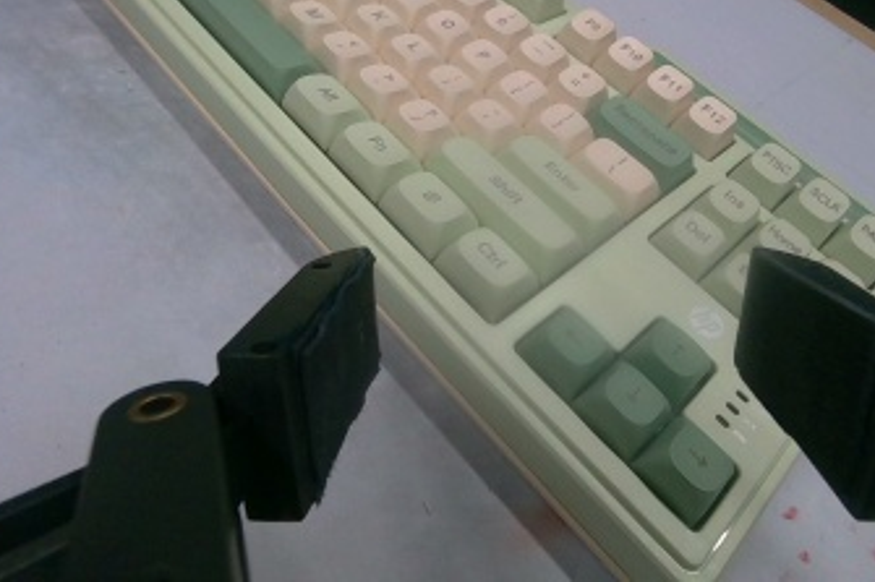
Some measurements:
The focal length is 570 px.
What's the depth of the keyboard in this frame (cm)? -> ~17.3 centimetres
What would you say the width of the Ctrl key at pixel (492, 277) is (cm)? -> ~2.2 centimetres
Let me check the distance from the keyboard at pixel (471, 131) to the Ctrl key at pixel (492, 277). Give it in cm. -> ~5.5 centimetres
